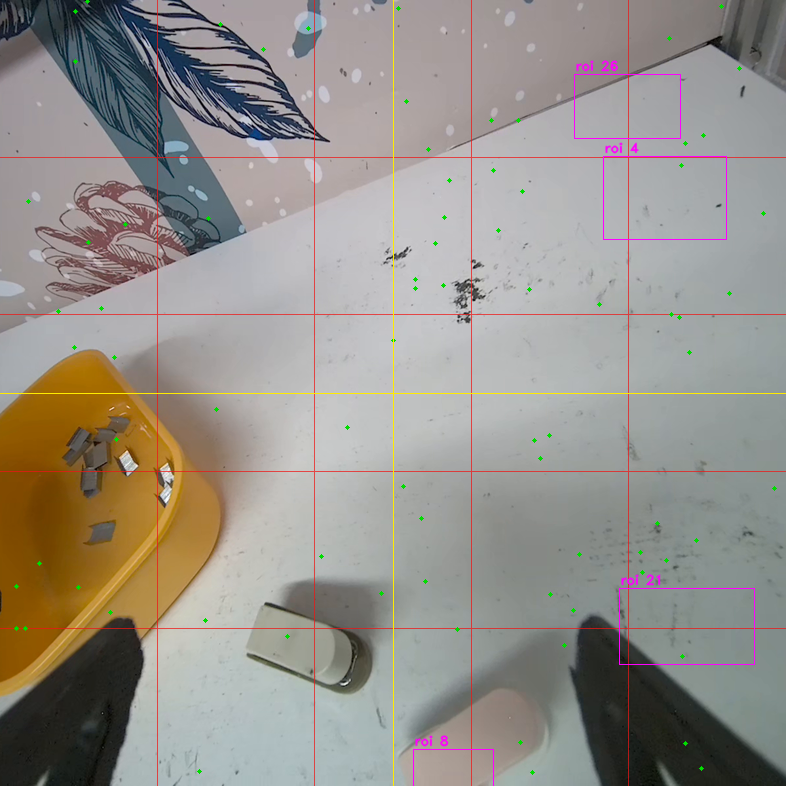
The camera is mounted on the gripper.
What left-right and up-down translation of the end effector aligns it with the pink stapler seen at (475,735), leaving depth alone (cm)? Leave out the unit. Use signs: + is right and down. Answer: 4.9, 10.8
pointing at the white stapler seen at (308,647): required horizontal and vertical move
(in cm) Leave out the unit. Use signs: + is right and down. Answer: -2.2, 11.5
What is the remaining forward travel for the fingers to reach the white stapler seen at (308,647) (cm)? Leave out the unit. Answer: 7.7
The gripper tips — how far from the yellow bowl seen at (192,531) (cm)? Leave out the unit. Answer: 21.3
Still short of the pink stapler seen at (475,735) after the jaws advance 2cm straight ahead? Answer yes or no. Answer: Yes
